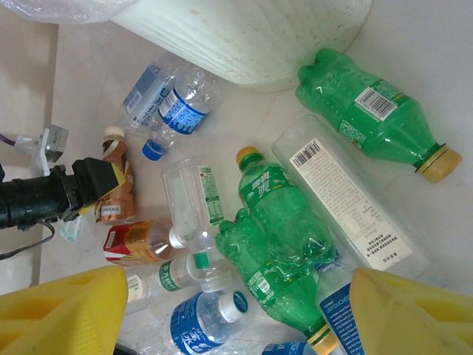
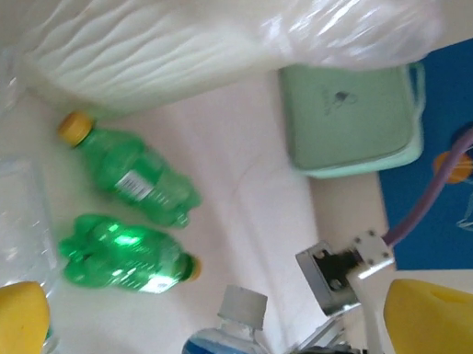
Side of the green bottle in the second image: left.
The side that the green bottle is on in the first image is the right.
